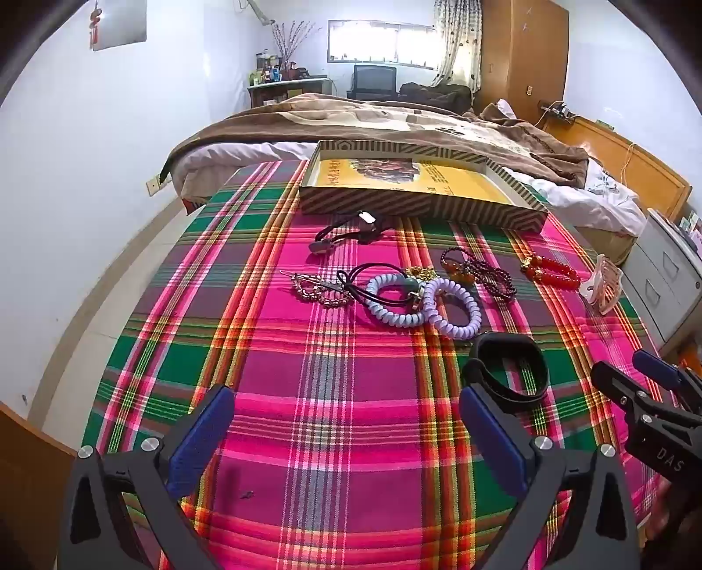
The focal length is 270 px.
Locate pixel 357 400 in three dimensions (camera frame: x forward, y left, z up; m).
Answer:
(0.153, -0.006, -0.055)

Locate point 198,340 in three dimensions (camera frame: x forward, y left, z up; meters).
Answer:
(0.177, 0.111, -0.025)

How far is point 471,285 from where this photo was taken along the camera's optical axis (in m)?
0.222

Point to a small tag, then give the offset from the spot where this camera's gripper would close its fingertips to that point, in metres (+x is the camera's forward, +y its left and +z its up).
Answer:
(367, 218), offset (0.127, -0.019, 0.123)

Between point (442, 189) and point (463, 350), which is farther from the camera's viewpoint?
point (442, 189)

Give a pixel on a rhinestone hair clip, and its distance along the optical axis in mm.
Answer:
(312, 292), 210 mm

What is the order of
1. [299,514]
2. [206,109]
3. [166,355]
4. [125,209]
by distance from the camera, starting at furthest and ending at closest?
[206,109] → [125,209] → [166,355] → [299,514]

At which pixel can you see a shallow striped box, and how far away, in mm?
(421, 206), 282 mm

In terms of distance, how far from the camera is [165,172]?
0.686 meters

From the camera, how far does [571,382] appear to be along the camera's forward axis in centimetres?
15.2

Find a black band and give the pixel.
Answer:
[542,364]

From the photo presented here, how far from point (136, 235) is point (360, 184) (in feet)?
4.477

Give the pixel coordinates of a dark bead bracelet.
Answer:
(496, 281)

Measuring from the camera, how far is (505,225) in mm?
293

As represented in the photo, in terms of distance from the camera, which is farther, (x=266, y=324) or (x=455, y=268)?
(x=455, y=268)

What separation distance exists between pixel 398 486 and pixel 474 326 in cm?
12.2

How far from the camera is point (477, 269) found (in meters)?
0.231

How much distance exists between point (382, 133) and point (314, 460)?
94.4cm

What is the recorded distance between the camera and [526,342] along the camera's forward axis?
16.1 cm

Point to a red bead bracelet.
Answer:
(549, 264)

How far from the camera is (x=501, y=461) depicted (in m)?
0.067

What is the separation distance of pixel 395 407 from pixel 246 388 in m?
0.092

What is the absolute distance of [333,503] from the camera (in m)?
0.111
